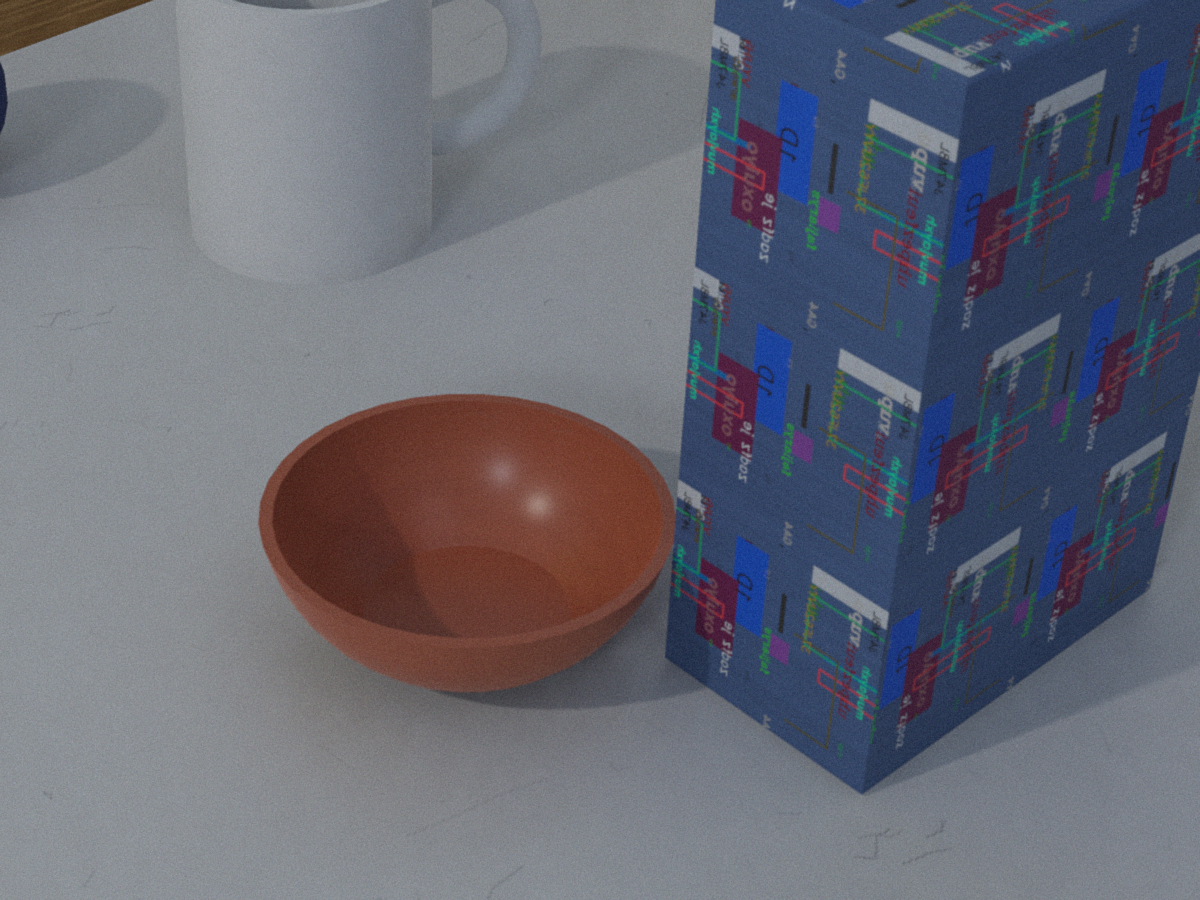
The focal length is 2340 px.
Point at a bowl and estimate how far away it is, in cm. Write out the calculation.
Position in the image: (466, 537)
Edge pixels: (262, 543), (673, 543)
Size in pixels = 673 - 262 = 411 px
Physical size ~ 8.9 cm
Distance from the camera = focal length * physical size / size in pixels = 2340 * 8.9 / 411 = 50.7 cm
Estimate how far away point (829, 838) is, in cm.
48.3
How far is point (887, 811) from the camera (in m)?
0.490
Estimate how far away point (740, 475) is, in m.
0.480
